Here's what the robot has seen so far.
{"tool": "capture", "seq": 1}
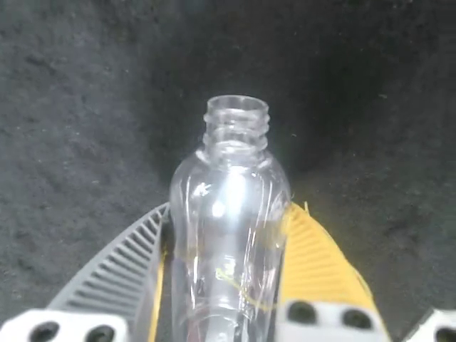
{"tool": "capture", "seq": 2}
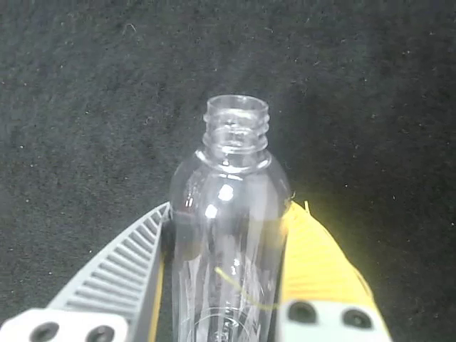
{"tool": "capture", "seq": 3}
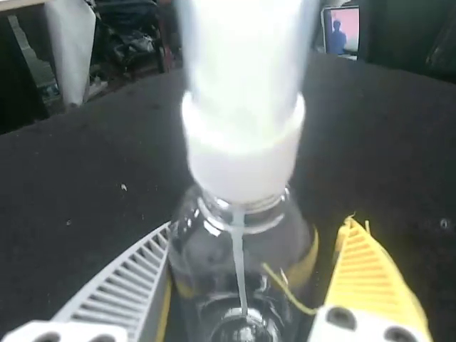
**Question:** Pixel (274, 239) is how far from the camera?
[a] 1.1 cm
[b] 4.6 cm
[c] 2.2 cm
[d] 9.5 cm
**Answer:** d

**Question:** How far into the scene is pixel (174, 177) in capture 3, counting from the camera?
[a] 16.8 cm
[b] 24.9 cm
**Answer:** b

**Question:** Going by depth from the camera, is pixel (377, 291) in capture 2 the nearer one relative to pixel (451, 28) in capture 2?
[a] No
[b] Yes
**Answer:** a

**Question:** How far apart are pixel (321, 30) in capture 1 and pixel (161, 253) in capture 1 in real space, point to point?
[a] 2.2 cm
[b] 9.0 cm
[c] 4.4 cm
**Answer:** b

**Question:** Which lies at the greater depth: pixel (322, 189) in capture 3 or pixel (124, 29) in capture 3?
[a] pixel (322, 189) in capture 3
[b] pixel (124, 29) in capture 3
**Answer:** b

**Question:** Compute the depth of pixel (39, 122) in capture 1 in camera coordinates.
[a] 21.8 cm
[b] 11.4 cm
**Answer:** b

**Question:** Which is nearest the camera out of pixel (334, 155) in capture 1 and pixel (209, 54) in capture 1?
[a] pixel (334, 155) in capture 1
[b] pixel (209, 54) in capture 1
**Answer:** b

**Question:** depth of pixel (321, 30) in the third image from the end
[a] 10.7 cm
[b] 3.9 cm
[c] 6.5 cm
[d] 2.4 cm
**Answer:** a

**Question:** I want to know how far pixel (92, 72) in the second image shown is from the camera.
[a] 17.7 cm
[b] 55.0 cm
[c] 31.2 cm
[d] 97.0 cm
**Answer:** a

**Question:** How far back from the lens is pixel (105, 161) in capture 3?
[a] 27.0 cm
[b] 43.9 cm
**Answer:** a

